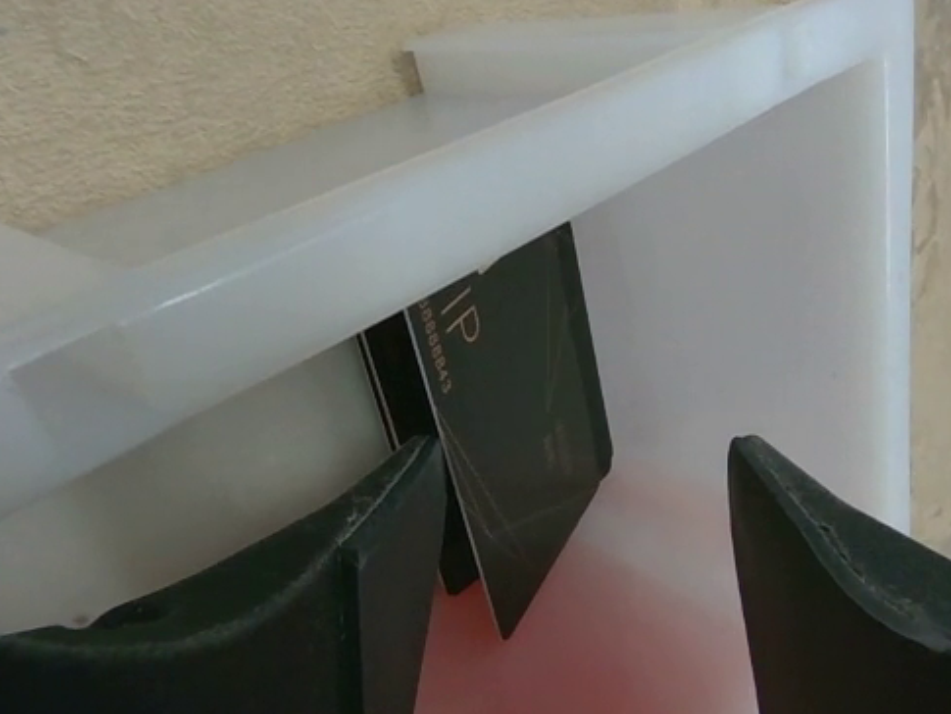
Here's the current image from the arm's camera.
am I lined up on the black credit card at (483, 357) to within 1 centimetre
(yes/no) no
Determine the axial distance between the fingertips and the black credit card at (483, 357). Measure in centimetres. About 2.4 centimetres.
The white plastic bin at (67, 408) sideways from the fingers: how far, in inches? That's 1.3 inches left.
